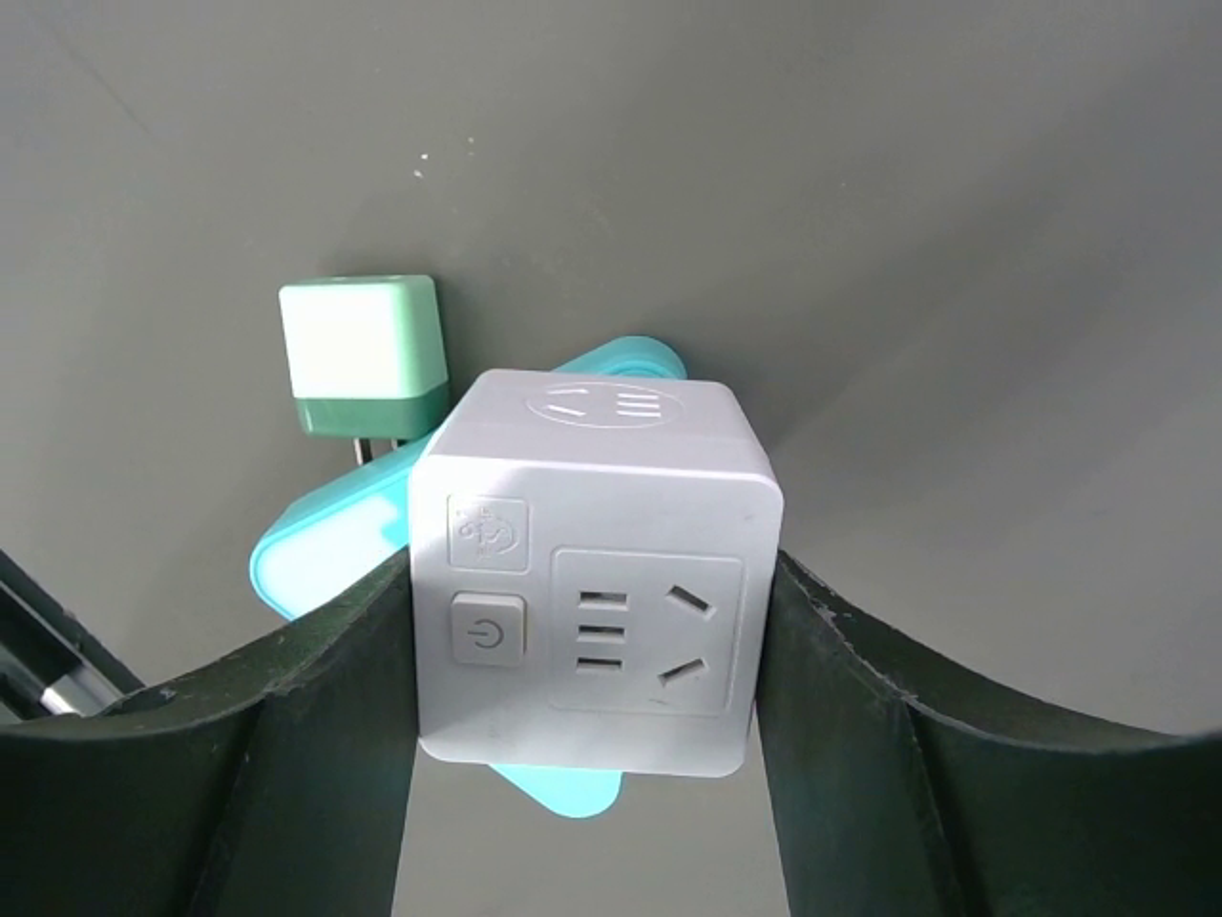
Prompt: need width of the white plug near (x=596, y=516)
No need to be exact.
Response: About 6 centimetres.

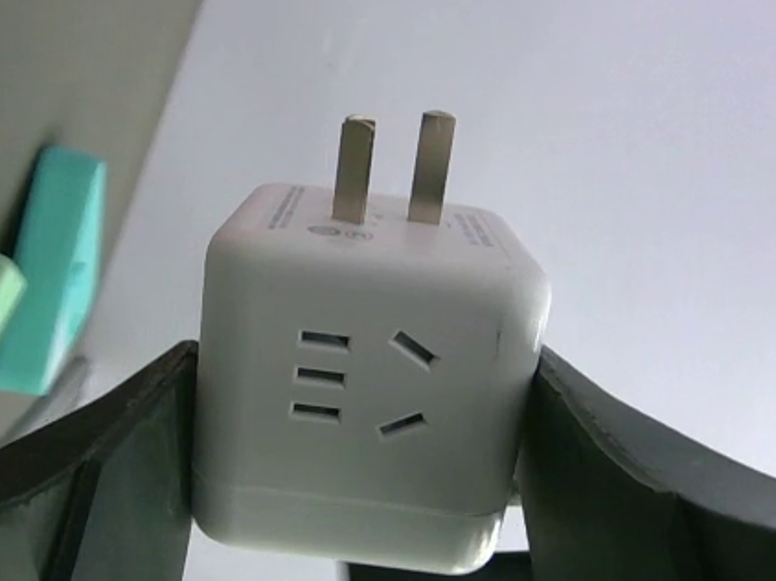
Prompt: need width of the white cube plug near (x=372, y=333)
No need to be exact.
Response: About 5 centimetres.

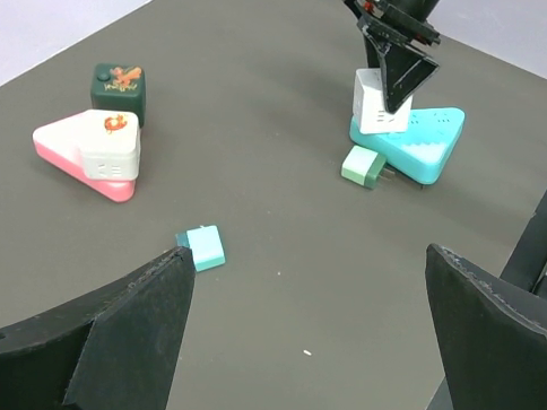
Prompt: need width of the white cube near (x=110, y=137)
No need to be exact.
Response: About 6 centimetres.

